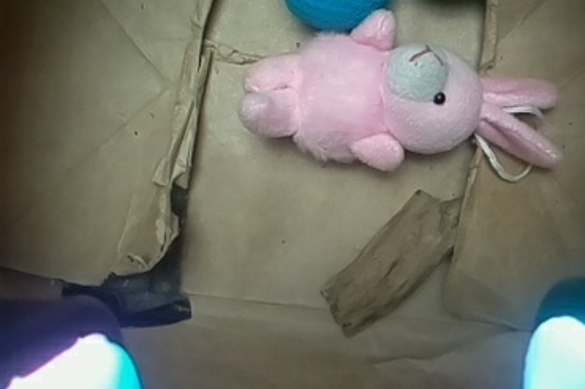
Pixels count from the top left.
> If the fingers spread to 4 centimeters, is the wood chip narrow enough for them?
Yes
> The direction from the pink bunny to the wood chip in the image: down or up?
down
